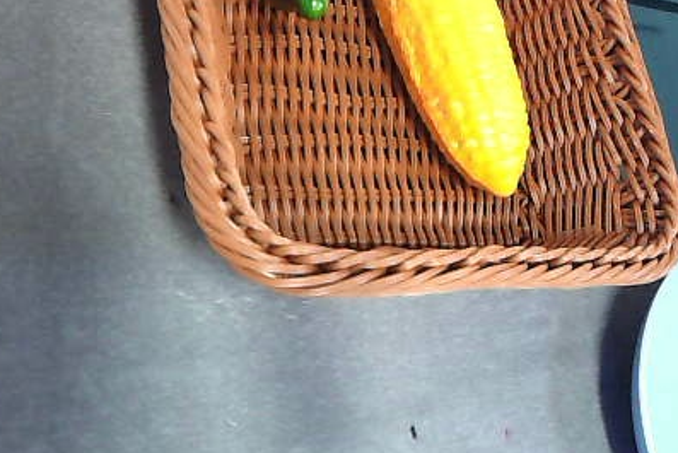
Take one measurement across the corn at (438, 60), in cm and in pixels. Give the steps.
Physical span ≈ 4.5 cm
Edges: (401, 72), (508, 39)
Span in the image = √((508 - 401)² + (72 - 39)²) = 112 px
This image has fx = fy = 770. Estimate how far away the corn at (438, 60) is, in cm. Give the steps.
Distance from the camera = focal length · physical span / span in the image = 770 · 4.5 / 112 = 30.9 cm
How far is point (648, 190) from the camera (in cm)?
32.0
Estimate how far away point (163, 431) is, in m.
0.266
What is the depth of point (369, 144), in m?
0.324
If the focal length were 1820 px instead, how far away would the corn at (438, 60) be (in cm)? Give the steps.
Distance from the camera = focal length · physical span / span in the image = 1820 · 4.5 / 112 = 73.1 cm
